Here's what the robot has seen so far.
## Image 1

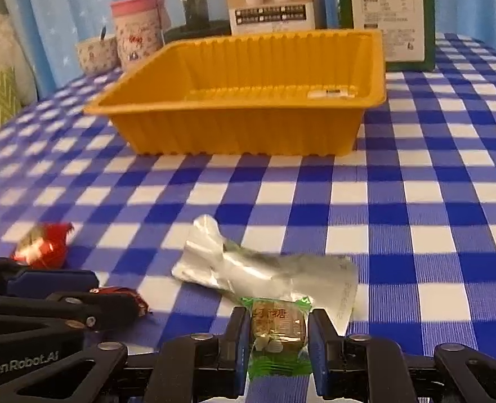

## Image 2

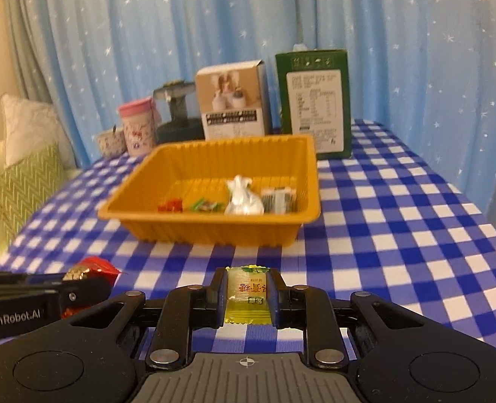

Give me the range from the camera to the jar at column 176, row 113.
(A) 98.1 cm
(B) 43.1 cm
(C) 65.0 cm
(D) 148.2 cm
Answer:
(C) 65.0 cm
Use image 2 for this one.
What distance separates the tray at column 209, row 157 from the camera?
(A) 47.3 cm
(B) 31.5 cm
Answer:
(A) 47.3 cm
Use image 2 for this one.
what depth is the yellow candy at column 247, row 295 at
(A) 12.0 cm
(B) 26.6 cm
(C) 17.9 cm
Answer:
(A) 12.0 cm
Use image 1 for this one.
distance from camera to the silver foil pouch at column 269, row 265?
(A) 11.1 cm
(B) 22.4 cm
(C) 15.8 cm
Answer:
(B) 22.4 cm
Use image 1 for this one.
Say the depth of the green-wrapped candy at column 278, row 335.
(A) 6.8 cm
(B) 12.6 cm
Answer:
(B) 12.6 cm
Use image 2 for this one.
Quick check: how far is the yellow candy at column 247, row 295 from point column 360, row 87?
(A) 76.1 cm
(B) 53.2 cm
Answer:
(A) 76.1 cm
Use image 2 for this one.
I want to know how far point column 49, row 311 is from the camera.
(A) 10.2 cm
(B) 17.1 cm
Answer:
(A) 10.2 cm
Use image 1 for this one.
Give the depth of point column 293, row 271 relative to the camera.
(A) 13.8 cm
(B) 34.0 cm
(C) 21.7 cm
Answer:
(C) 21.7 cm
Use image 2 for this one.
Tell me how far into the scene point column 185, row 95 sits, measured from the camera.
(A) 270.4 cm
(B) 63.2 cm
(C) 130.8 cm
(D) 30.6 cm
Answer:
(B) 63.2 cm
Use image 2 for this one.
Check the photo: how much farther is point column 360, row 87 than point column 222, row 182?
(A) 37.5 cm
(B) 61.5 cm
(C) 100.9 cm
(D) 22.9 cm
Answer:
(D) 22.9 cm
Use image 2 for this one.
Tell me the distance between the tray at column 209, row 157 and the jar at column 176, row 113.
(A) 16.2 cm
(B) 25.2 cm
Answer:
(B) 25.2 cm
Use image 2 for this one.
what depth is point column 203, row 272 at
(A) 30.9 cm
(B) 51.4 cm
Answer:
(A) 30.9 cm
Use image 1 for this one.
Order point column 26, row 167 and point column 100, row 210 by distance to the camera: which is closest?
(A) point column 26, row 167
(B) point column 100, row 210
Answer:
(B) point column 100, row 210
